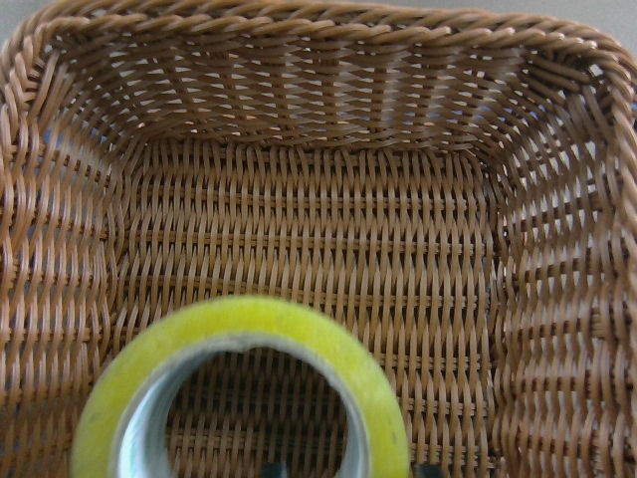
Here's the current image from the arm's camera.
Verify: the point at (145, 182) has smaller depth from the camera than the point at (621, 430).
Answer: No.
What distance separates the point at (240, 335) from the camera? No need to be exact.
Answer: 0.17 m.
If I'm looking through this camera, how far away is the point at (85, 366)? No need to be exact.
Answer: 0.20 m.
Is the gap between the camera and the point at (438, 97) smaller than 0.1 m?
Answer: No.
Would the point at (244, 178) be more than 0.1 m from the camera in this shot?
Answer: Yes.
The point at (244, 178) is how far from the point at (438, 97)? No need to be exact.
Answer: 0.10 m.
